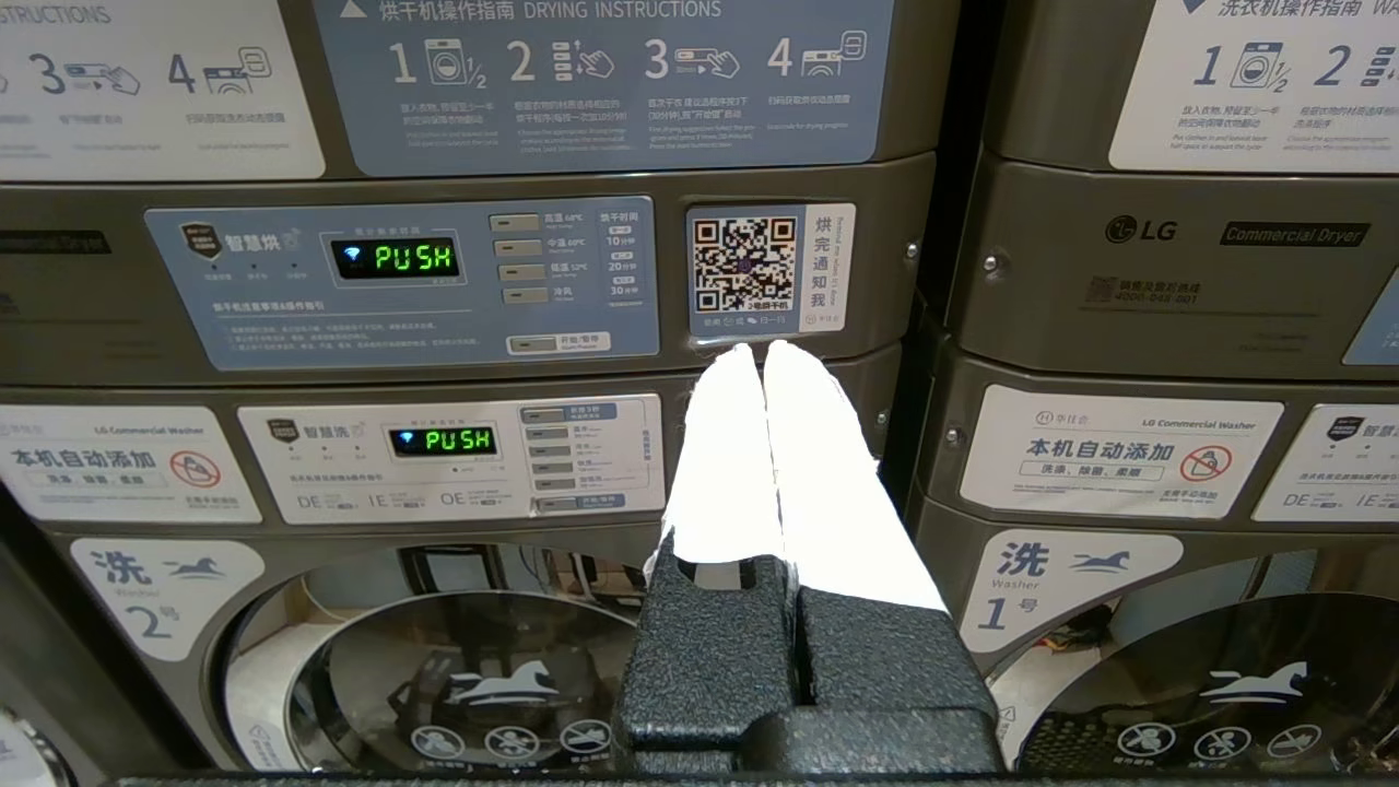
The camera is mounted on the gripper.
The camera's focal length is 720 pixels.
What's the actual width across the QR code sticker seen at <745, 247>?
About 6.3 centimetres, judging by the image.
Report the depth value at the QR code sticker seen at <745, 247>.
That's 43.0 centimetres.
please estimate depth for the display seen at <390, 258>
Around 41.6 centimetres.
